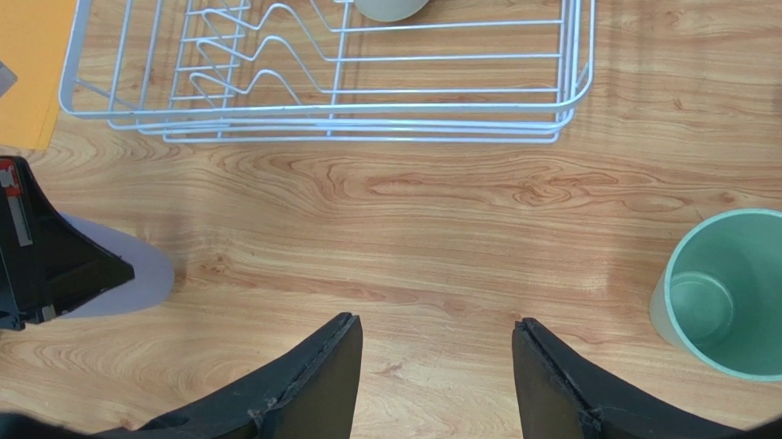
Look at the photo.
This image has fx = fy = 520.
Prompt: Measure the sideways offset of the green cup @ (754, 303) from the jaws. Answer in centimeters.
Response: right: 21.6

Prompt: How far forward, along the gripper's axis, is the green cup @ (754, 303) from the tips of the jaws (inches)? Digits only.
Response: 4.7

